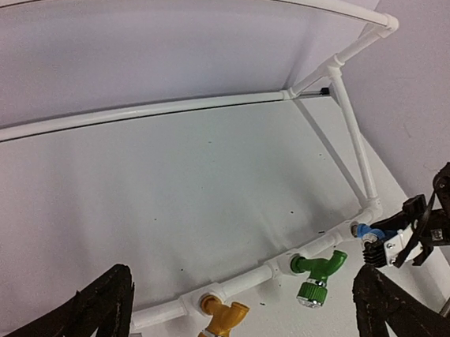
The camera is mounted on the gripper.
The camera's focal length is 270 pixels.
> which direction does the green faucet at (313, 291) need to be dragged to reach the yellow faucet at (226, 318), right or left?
left
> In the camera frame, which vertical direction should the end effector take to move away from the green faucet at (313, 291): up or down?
up
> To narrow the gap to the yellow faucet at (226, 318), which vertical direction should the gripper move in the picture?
down
